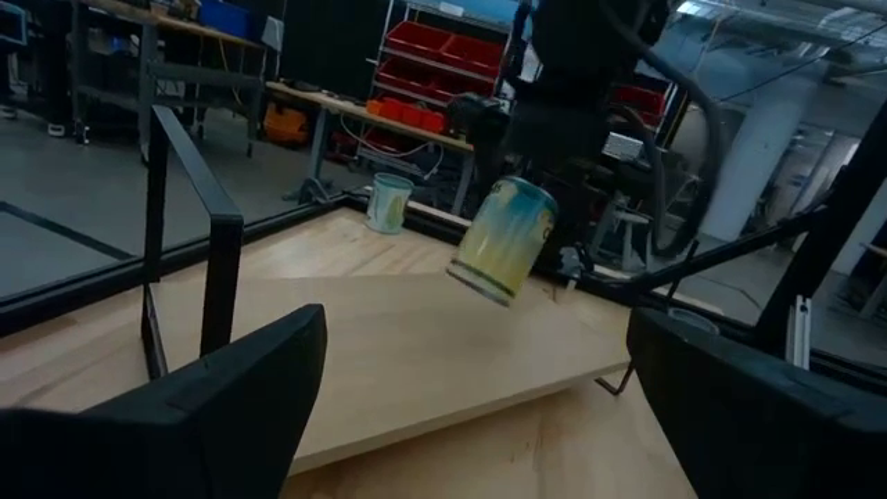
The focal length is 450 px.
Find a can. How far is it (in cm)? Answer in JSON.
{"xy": [496, 254], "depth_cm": 37.3}
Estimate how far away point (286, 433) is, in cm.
8.3
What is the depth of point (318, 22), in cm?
418.5
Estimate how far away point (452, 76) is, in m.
4.500
